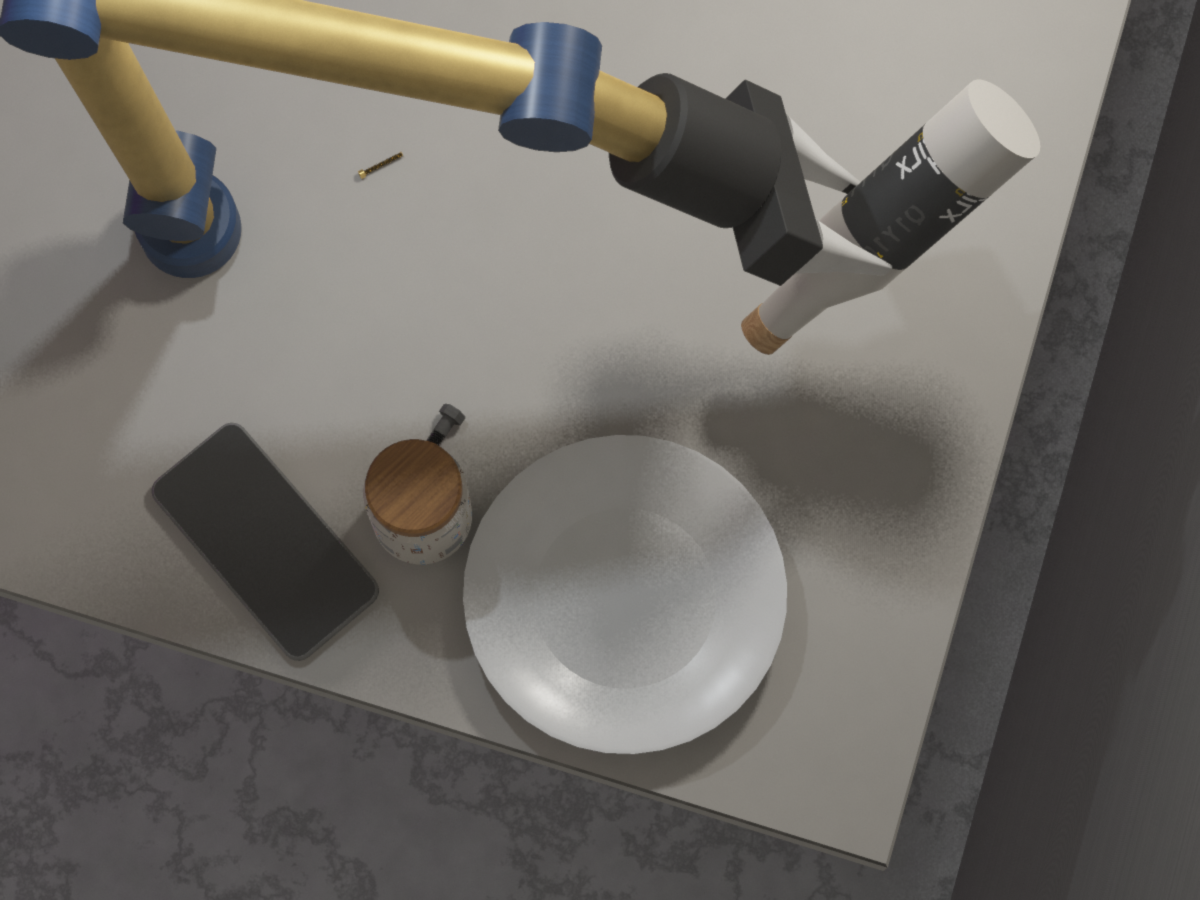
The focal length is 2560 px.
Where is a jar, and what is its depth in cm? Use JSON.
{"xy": [417, 501], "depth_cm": 162.5}
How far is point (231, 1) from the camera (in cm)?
139.1
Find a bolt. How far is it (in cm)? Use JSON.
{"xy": [446, 423], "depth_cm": 172.3}
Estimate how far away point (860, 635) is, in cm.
170.2
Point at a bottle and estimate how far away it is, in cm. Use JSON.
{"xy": [908, 204], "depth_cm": 156.9}
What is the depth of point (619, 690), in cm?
168.8
